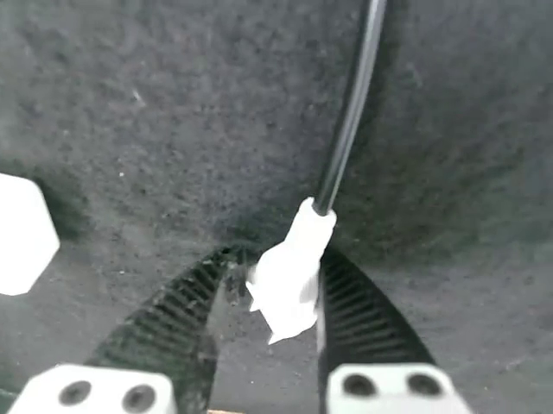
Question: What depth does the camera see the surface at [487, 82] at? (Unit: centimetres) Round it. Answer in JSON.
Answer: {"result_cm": 7}

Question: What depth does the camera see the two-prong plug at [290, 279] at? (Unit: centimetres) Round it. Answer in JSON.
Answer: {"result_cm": 10}

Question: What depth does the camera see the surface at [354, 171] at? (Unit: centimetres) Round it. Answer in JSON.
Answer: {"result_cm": 9}

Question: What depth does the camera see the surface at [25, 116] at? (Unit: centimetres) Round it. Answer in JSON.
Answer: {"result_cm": 9}

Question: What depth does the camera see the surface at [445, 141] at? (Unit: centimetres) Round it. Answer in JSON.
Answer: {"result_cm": 8}

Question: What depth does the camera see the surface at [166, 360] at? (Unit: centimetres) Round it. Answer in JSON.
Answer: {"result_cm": 8}

